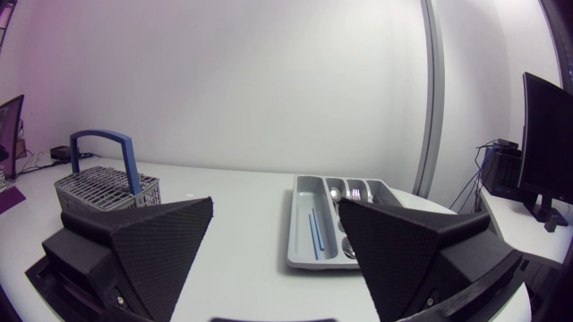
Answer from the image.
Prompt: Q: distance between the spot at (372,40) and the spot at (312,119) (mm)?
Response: My estimate is 438 millimetres.

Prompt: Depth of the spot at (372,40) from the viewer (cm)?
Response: Maybe 70.4 centimetres.

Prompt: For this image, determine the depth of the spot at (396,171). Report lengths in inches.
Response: That's 32.8 inches.

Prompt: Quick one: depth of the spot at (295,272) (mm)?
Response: 289 millimetres, roughly.

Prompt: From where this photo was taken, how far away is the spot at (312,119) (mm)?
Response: Estimated at 783 millimetres.

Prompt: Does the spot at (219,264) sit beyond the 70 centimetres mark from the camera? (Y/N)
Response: N

